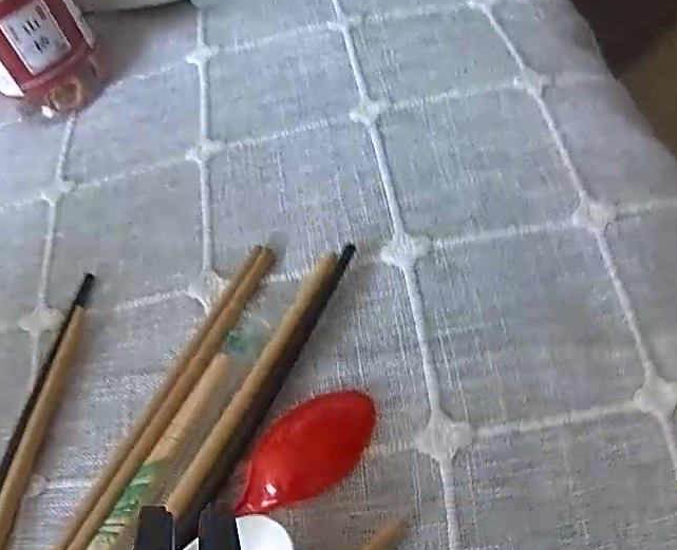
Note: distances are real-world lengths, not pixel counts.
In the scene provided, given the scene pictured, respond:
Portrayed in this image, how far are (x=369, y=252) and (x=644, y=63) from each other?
63.0 centimetres

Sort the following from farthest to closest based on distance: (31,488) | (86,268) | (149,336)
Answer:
(86,268) > (149,336) > (31,488)

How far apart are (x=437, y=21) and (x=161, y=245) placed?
17.2 centimetres

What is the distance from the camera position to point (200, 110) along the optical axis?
0.293m

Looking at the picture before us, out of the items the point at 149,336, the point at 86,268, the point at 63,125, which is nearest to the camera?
the point at 149,336

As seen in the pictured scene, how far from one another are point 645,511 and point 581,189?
4.62 inches

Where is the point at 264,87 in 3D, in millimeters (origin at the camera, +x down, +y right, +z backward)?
(-88, -31, -294)

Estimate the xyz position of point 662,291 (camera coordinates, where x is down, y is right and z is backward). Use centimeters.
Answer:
(0.2, 11.2, -20.5)

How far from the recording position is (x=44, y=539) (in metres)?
0.188

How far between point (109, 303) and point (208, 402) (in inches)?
2.56

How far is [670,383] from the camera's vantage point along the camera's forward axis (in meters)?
0.186

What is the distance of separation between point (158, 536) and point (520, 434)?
0.398 feet

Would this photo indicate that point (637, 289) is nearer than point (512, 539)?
No

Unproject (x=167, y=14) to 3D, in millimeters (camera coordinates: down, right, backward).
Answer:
(-153, -91, -346)

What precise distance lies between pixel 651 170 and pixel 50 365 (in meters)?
0.243

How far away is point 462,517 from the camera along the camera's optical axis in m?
0.176

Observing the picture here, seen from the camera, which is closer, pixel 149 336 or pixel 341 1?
pixel 149 336

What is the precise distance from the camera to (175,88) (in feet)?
1.006

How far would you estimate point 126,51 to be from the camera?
33.3cm

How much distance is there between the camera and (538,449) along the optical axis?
18.4 centimetres

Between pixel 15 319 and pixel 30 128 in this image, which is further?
pixel 30 128

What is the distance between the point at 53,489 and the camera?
7.84 inches

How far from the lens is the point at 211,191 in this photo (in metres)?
0.262
